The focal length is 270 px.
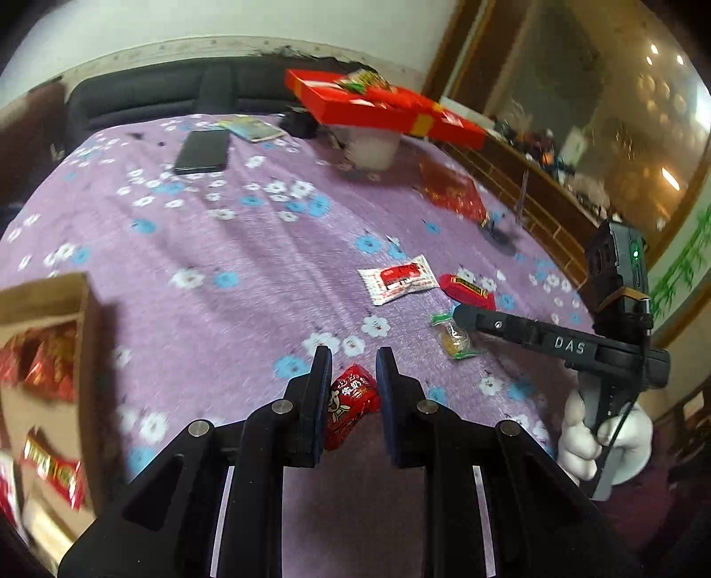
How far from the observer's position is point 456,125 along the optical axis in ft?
1.012

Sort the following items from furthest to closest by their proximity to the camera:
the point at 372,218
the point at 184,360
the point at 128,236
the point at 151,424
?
the point at 372,218 → the point at 128,236 → the point at 184,360 → the point at 151,424

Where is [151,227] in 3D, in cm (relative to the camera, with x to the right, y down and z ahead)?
(-20.2, -6.4, 21.7)

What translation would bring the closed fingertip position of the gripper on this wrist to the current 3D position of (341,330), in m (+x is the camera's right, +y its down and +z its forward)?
(-0.008, -0.004, 0.083)

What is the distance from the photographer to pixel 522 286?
337mm

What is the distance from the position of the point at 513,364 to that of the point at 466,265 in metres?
0.140

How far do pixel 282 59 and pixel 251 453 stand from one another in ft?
5.229

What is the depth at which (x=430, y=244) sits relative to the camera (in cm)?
32.9

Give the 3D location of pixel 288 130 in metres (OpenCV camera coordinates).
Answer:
(-0.121, -0.308, 0.452)

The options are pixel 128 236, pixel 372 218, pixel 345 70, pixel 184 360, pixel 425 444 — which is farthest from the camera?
pixel 345 70

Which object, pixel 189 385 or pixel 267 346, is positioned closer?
pixel 189 385

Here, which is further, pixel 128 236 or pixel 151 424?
pixel 128 236

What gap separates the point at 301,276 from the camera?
23.5 cm

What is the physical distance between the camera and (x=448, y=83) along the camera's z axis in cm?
124.0

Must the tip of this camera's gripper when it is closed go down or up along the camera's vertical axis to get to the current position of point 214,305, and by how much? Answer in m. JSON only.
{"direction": "up", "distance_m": 0.024}

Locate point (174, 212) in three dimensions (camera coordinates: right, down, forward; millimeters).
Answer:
(-188, -83, 239)

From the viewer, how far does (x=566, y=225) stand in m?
0.750

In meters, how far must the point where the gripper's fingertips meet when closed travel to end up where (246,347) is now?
0.089

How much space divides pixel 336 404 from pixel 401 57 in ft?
6.541

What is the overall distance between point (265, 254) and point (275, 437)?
195 millimetres

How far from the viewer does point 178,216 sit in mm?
237

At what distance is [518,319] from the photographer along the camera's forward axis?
15.3 centimetres

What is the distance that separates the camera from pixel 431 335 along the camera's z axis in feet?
0.767

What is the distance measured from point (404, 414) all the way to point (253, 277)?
17.9 centimetres

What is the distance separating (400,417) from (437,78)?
1.815m

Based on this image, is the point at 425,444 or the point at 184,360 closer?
the point at 425,444

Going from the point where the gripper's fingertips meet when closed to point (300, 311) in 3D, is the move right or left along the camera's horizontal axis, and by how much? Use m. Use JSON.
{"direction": "left", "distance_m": 0.040}
